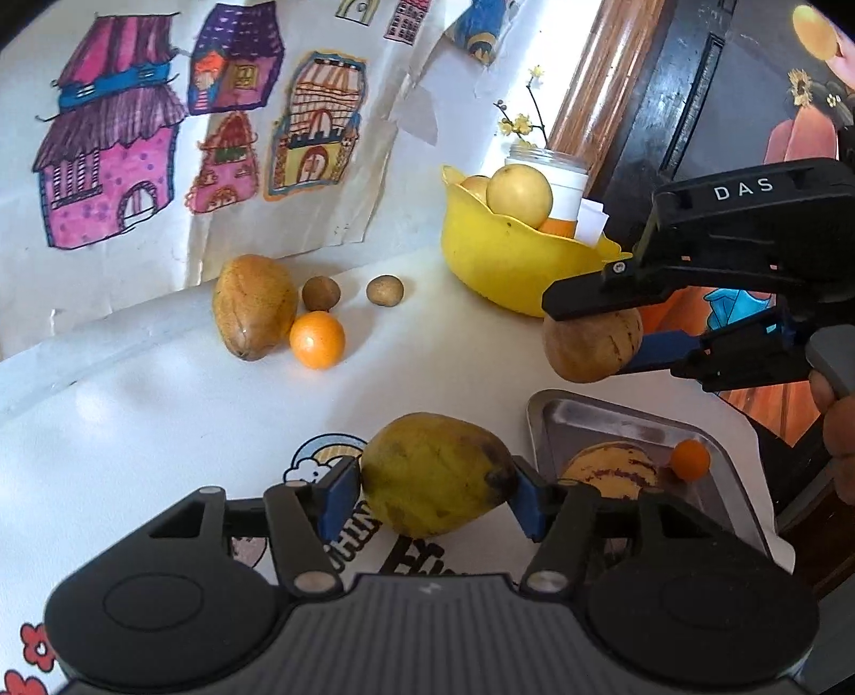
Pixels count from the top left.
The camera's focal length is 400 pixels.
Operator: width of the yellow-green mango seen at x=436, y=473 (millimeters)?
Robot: 51mm
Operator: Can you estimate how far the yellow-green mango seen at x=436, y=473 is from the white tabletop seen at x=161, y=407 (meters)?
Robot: 0.148m
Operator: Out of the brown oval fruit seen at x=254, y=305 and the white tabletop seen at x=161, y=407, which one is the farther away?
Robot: the brown oval fruit
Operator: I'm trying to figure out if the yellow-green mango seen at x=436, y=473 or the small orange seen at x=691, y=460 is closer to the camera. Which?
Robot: the yellow-green mango
